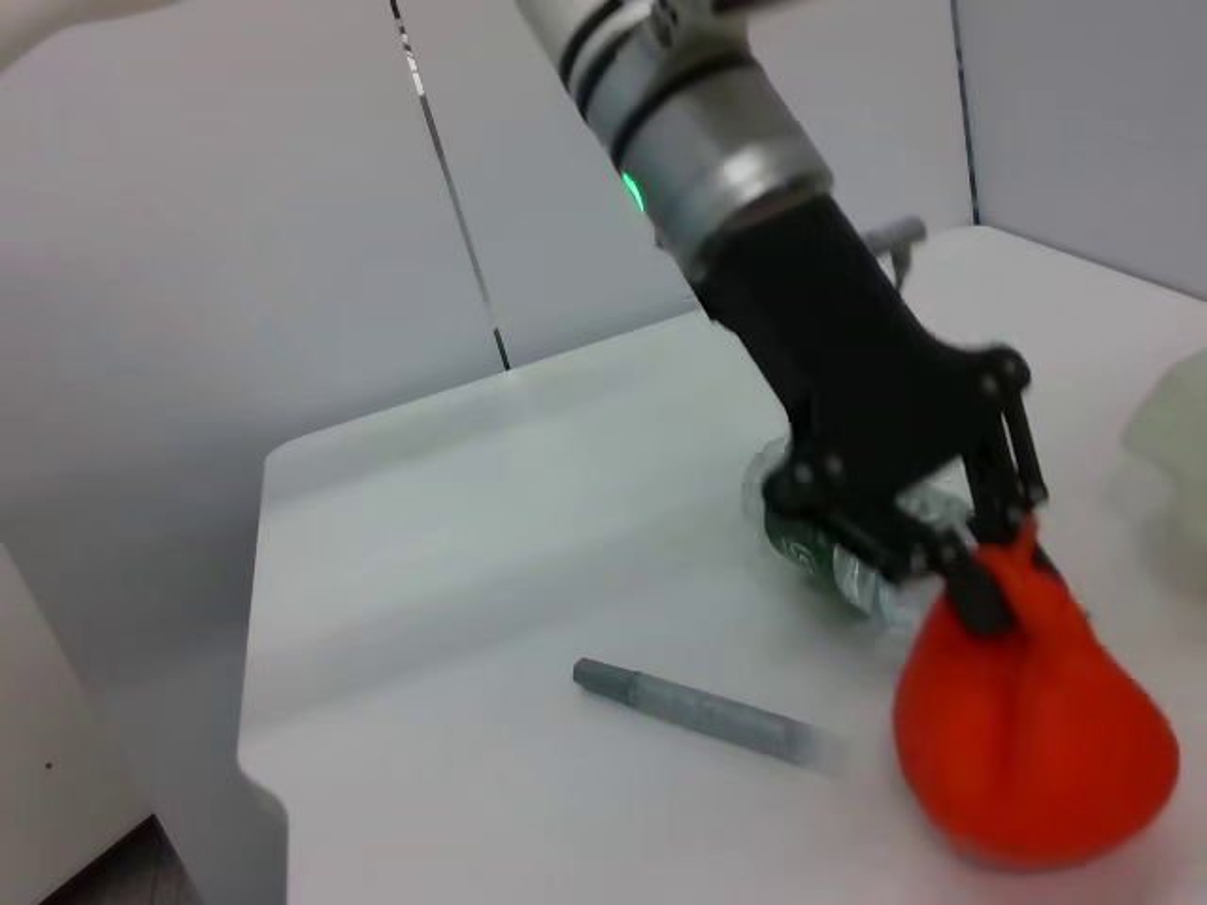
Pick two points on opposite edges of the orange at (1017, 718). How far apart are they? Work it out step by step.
True size ≈ 7.4 cm
Edges: (912, 788), (1109, 657)
Size in the image = √((1109 − 912)² + (788 − 657)²) = 237 px
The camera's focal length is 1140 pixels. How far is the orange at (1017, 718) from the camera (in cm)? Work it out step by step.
Depth = focal length × true size / size in the image = 1140 × 7.4 / 237 = 35.6 cm
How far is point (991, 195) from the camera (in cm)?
91.0
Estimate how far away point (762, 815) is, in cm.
41.3
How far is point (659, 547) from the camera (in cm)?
59.8
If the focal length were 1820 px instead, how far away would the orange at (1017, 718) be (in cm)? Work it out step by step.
Depth = focal length × true size / size in the image = 1820 × 7.4 / 237 = 56.8 cm
